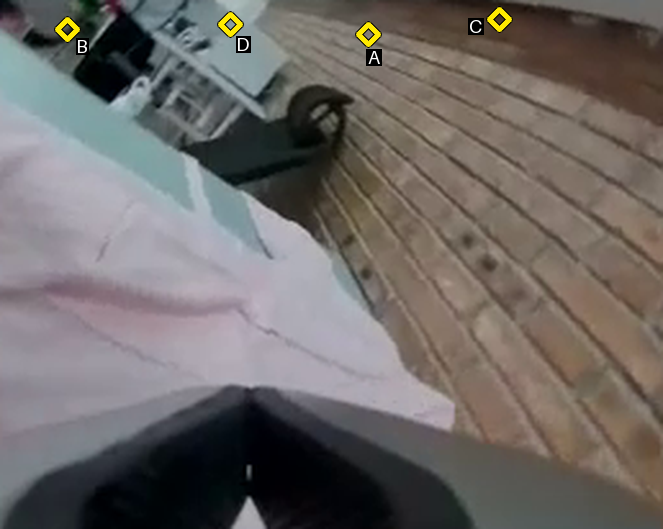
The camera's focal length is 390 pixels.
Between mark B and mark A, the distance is 129.6 cm.
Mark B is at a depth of 17.5 cm.
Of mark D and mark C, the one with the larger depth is mark D.
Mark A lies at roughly 124.3 cm from the camera.
